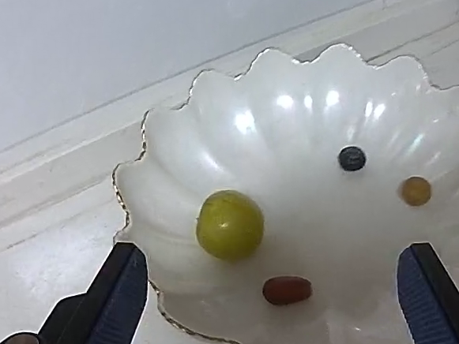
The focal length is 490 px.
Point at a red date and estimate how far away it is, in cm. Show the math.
Location: (287, 289)
Edge pixels: (262, 291), (312, 291)
Span in pixels = 312 - 262 = 50 px
True span ~ 3.3 cm
Depth = focal length * true span / span in pixels = 490 * 3.3 / 50 = 32.3 cm
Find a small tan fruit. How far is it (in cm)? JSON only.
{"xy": [414, 192], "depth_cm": 35.3}
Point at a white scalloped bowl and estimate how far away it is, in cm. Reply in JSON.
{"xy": [332, 95], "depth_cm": 42.2}
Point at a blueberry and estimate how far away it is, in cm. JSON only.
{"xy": [351, 159], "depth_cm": 38.9}
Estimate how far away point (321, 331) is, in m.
0.285
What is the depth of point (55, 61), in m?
0.359
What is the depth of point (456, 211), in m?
0.337
